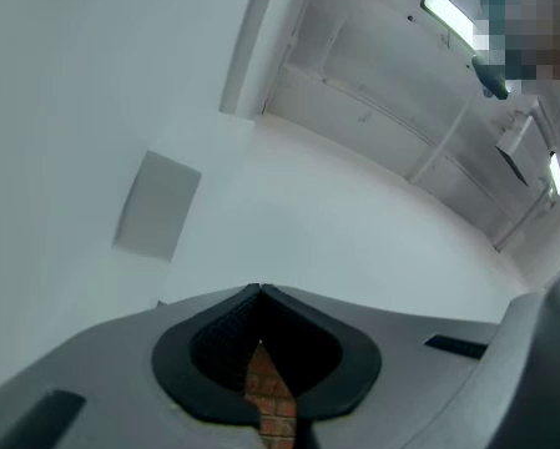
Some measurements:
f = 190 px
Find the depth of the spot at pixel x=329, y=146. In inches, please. It's about 59.5 in away.
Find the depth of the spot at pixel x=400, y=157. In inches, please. It's about 66.3 in away.
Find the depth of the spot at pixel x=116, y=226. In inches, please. It's about 13.6 in away.
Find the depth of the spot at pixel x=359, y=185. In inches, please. It's about 47.6 in away.
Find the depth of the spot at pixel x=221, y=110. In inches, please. It's about 27.7 in away.
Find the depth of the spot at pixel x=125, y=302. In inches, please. It's about 11.6 in away.
